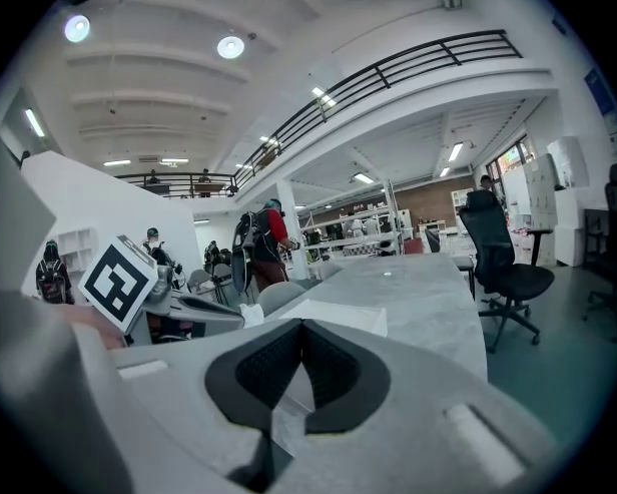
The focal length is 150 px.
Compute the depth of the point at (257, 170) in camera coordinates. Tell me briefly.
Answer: Looks like 4.04 m.
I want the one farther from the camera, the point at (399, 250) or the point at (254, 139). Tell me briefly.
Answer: The point at (254, 139) is the farther one.
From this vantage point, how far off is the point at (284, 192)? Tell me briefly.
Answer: It's about 3.23 m away.
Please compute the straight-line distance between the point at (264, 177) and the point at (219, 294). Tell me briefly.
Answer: It's about 2.88 m.
